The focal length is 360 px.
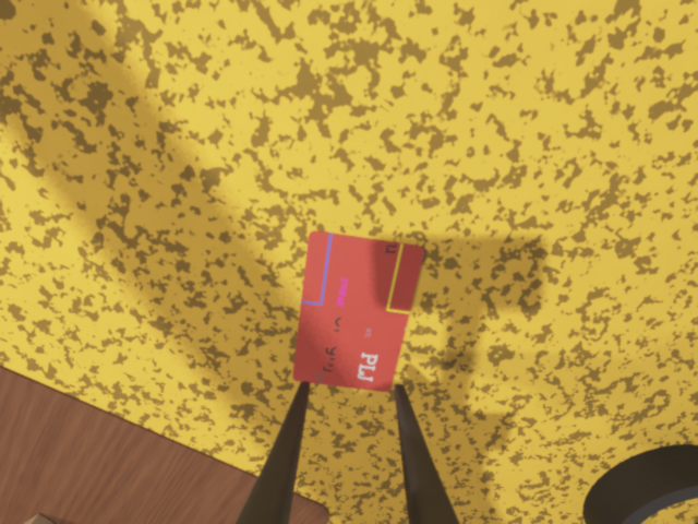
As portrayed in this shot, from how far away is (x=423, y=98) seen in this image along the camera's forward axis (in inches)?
5.62

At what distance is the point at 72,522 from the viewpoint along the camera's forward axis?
24.0 centimetres

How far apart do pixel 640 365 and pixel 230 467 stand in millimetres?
240

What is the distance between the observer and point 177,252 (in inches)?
6.61

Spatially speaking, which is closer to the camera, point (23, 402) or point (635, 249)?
point (635, 249)

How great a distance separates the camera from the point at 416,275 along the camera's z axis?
171 millimetres

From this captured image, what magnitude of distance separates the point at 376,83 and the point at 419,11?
28 millimetres

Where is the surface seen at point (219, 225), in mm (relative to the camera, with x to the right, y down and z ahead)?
(-59, -17, 163)

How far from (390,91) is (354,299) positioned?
0.306 feet

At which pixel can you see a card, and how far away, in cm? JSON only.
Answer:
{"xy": [354, 310], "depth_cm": 17.8}

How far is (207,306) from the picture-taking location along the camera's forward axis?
17.9 centimetres

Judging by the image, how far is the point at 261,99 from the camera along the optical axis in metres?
0.143

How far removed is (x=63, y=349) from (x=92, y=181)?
96 mm

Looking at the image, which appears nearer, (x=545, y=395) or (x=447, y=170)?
(x=447, y=170)

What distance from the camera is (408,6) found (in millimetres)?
131

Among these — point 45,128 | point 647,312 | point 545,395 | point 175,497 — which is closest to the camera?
point 45,128

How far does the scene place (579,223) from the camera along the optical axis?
162 mm

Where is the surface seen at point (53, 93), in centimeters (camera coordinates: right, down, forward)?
(-11.7, -6.7, 14.3)
